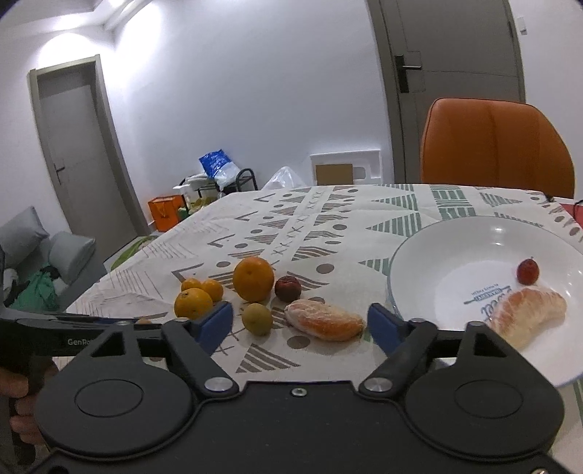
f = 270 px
- the white bowl at [401, 263] range from camera (millimetres): 216
- the yellow-green fruit at [257, 319] range from camera (millimetres): 218
- the orange chair at [492, 146] range from camera (millimetres): 556
- pixel [456, 211] range from camera (millimetres): 330
- the small red fruit at [527, 272] range from camera (millimetres): 184
- pixel [223, 26] range from camera (millimetres): 1433
- closer to camera (pixel [335, 116] vs pixel [230, 158]): pixel [335, 116]
- depth of pixel [315, 352] (millimetres): 196
